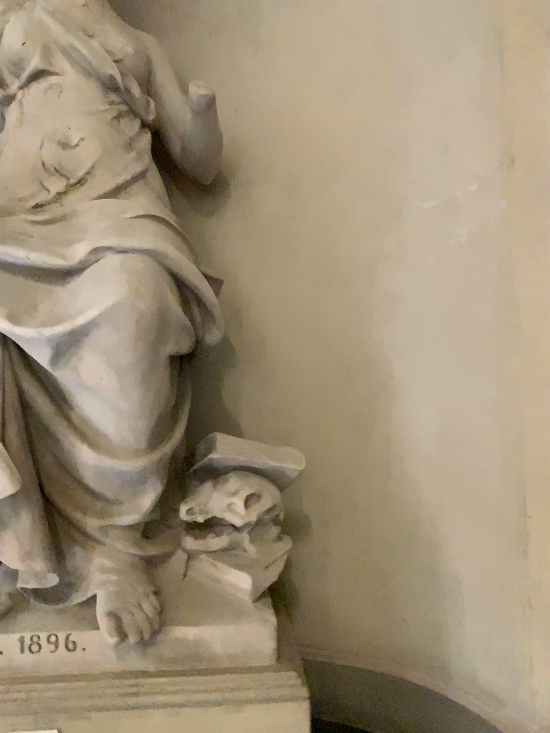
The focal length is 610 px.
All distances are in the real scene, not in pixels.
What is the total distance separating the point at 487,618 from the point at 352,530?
0.67m

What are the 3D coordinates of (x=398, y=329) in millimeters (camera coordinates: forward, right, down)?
(2576, 516, -148)

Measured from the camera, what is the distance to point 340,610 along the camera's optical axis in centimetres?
265

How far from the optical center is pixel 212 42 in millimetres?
3092

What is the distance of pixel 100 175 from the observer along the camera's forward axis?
2.28m

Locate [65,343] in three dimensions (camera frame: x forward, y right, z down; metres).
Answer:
(1.70, -0.58, -0.06)

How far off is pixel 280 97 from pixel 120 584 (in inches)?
90.8

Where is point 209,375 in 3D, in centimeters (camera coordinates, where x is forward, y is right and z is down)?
(295, -32, 5)

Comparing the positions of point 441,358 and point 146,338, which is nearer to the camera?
point 146,338

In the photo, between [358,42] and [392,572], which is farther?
[358,42]

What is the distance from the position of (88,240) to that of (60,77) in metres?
0.92

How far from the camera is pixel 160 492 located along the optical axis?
226 centimetres

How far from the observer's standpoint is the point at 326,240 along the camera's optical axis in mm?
2812

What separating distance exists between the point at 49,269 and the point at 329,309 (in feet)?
4.35

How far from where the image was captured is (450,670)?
2.29m

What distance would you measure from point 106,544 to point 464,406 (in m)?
1.36

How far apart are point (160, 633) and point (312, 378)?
1283 mm

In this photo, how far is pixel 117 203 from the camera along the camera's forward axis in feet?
7.04

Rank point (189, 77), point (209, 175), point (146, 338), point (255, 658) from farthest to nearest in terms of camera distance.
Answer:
point (189, 77), point (209, 175), point (255, 658), point (146, 338)

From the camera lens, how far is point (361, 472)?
2650 millimetres

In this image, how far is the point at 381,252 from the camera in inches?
105

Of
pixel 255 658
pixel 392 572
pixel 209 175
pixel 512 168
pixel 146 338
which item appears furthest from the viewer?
pixel 209 175

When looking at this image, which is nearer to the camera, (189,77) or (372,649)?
(372,649)
